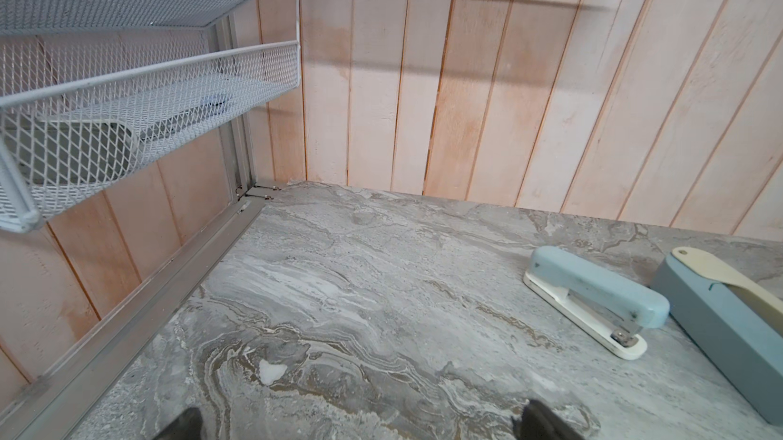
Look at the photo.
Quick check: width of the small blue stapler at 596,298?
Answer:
51 mm
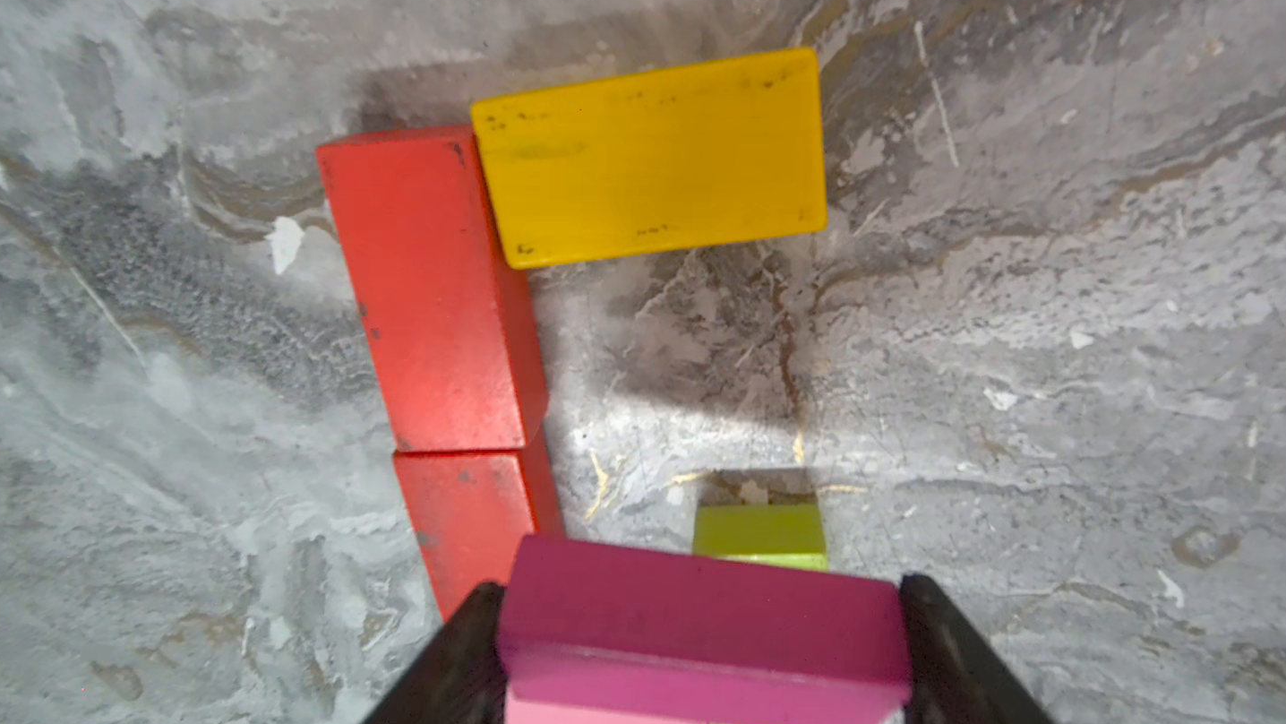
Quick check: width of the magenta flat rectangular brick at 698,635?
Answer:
24 mm
